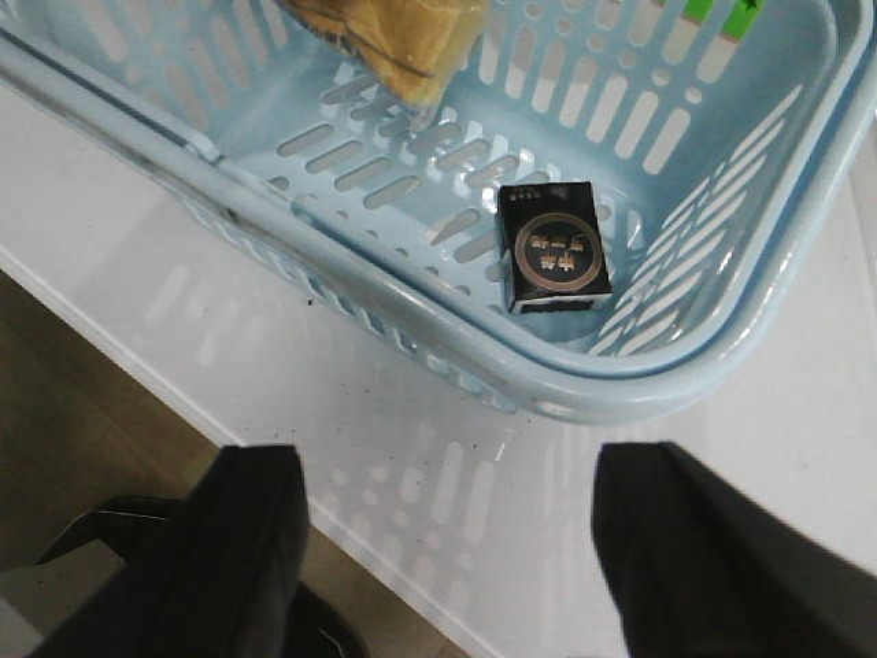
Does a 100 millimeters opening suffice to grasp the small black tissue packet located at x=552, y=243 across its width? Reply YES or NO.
YES.

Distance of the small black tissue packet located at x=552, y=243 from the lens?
About 38.1 centimeters.

